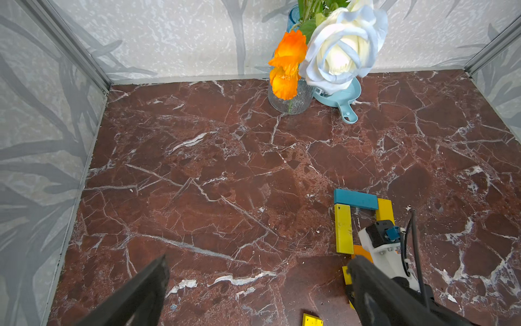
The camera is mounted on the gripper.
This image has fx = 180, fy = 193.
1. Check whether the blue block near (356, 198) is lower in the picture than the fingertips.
No.
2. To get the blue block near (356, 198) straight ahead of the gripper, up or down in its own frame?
Down.
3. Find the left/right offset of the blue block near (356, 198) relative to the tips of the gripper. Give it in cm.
Right: 21.1 centimeters.
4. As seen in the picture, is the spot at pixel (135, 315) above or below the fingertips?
Below.
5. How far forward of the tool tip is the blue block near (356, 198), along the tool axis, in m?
0.257 meters.
